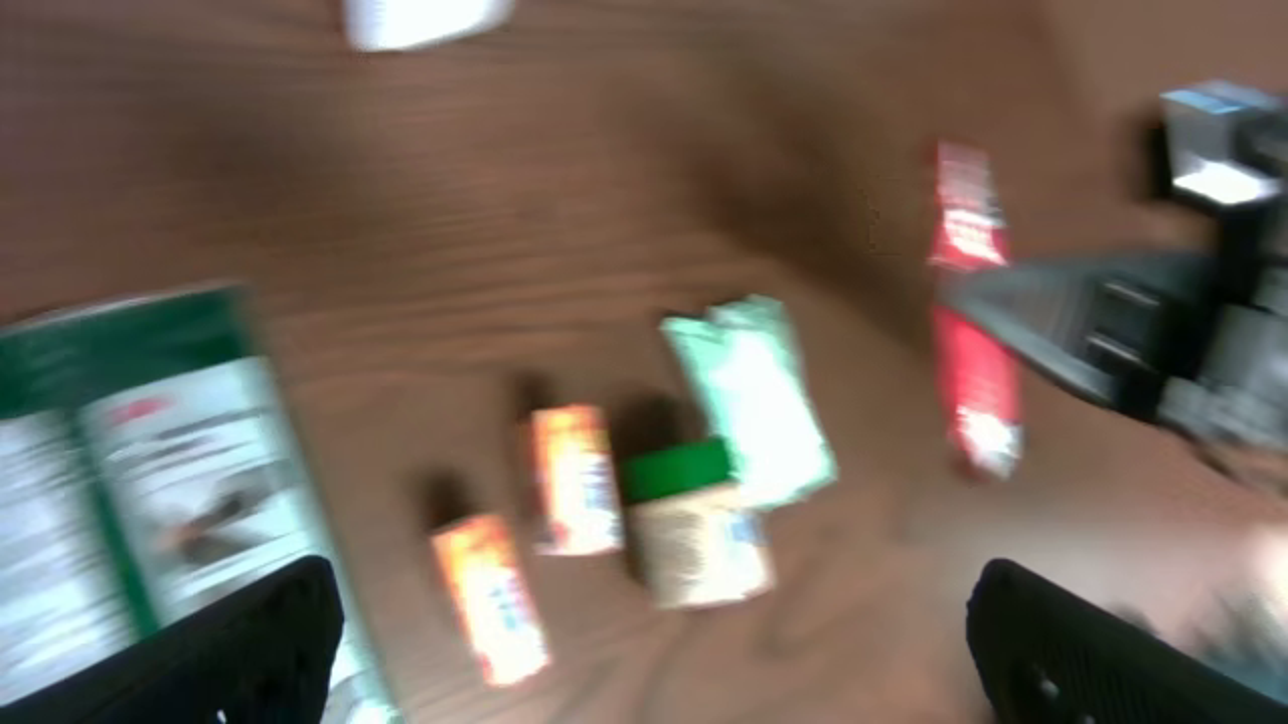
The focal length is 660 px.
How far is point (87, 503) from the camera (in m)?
0.271
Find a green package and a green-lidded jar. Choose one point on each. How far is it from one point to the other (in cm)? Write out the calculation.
Green package: at (735, 344), depth ~ 42.6 cm
Green-lidded jar: at (705, 554), depth ~ 33.9 cm
Gap across the image ~ 11.4 cm
Depth gap = 42.6 - 33.9 = 8.7 cm
Total distance = sqrt(gap across the image**2 + depth gap**2) = sqrt(11.4**2 + 8.7**2) = 14.3 cm
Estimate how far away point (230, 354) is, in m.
0.315
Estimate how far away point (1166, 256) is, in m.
0.244
